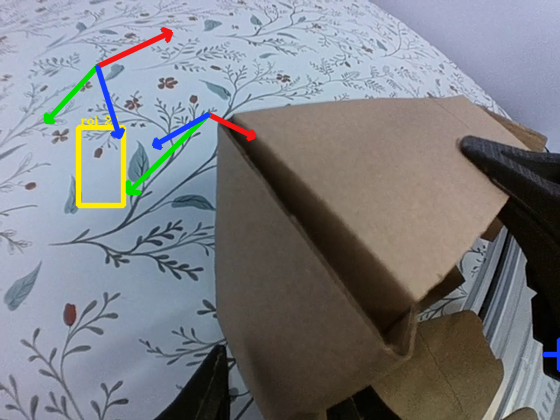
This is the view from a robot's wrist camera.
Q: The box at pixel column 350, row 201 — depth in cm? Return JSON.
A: {"result_cm": 5.5}
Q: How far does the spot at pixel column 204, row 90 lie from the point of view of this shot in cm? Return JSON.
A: {"result_cm": 22.0}
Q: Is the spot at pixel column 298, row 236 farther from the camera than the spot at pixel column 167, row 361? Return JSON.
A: {"result": false}
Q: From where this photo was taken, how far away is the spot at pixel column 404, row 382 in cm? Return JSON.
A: {"result_cm": 14.5}
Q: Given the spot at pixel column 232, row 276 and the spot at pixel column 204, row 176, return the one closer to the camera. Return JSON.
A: {"result": "spot at pixel column 232, row 276"}
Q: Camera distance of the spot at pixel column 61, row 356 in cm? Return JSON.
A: {"result_cm": 10.4}
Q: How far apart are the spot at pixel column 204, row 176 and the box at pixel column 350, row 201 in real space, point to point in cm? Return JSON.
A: {"result_cm": 13.8}
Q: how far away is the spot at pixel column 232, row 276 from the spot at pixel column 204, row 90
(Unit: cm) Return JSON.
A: {"result_cm": 17.6}
